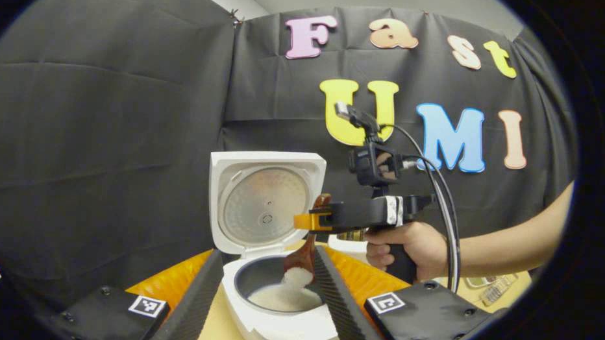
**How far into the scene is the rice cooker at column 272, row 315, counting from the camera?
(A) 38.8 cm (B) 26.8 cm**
B

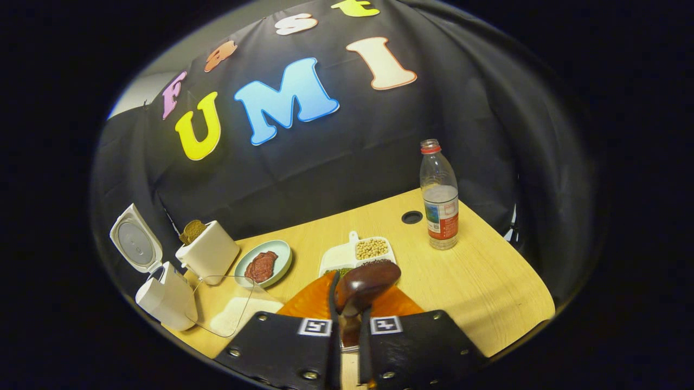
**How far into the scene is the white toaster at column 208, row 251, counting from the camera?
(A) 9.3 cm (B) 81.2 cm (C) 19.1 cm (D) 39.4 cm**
D

